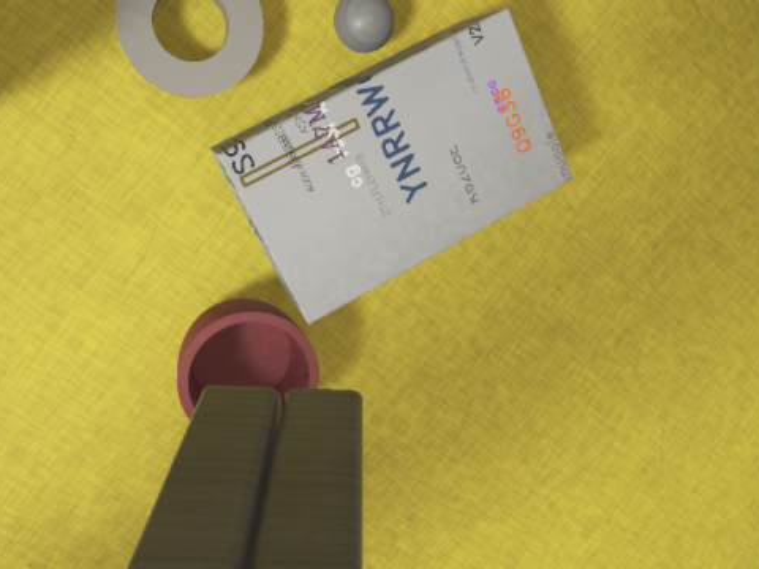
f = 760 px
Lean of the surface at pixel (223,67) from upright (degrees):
90
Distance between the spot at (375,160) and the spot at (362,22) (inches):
2.5
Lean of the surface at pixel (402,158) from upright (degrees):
90
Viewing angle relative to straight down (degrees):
20
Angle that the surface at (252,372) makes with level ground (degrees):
0
